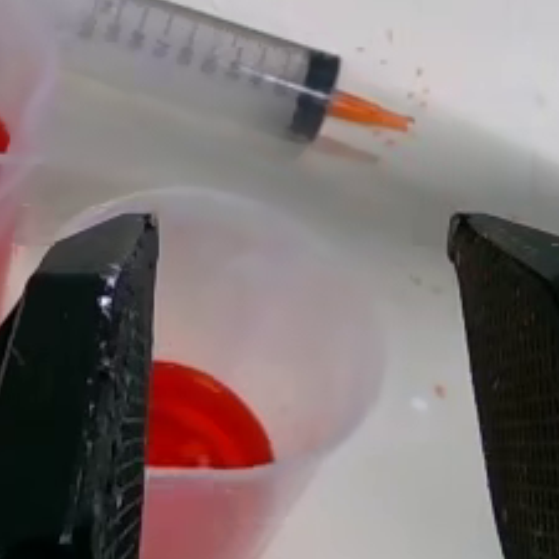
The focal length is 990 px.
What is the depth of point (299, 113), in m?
0.381
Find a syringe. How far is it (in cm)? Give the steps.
Location: (132, 40)
Endpoints: (195, 108), (228, 23)
Size in pixels = √((228 - 195)² + (108 - 23)²) = 91 px
Actual size ≈ 3.7 cm
Distance from the camera = focal length · actual size / size in pixels = 990 · 3.7 / 91 = 40.3 cm
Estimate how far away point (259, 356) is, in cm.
25.4
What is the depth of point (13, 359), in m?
0.072
